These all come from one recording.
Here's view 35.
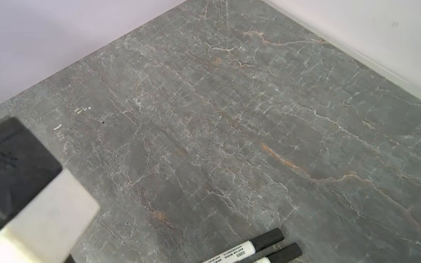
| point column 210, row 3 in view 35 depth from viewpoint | 566 millimeters |
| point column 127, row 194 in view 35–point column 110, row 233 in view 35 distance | 55 millimeters |
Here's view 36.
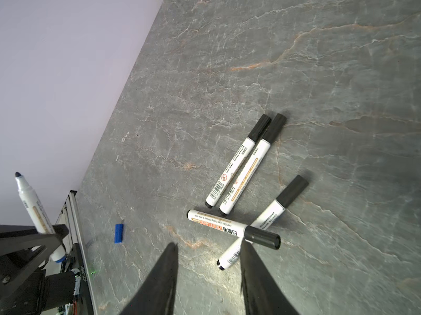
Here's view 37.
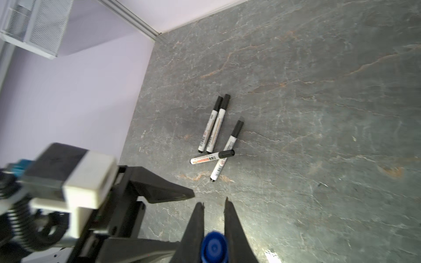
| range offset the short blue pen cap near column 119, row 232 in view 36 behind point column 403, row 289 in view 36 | 240 millimeters |
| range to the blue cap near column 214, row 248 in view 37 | 66 millimeters |
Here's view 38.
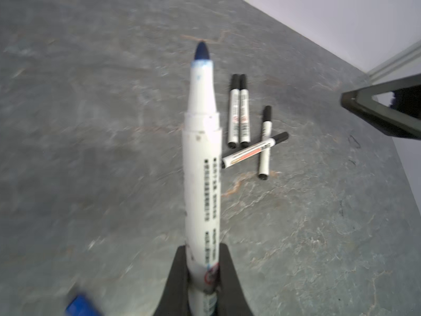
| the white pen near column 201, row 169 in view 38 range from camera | 57 millimeters |
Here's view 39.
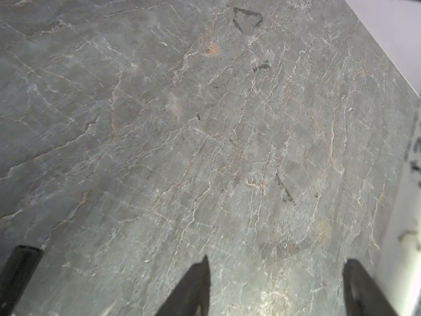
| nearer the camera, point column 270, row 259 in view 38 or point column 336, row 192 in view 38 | point column 270, row 259 in view 38 |
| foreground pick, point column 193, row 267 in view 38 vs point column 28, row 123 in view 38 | point column 193, row 267 in view 38 |
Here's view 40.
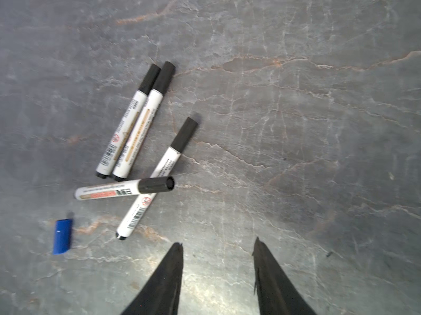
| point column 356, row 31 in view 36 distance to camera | 189 millimeters |
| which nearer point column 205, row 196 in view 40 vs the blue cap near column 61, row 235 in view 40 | point column 205, row 196 in view 40 |
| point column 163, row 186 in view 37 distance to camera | 186 millimeters |
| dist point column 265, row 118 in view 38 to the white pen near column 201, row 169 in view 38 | 306 millimeters |
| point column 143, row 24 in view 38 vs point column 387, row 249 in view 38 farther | point column 387, row 249 in view 38 |
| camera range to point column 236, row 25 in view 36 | 304 millimeters |
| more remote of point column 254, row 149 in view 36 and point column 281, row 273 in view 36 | point column 254, row 149 in view 36 |
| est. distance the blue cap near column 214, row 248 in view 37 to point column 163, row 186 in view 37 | 137 millimeters |
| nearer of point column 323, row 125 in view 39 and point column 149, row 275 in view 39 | point column 149, row 275 in view 39 |
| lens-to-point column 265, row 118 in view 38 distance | 337 millimeters |
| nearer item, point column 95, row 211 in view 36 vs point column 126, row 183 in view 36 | point column 126, row 183 in view 36 |
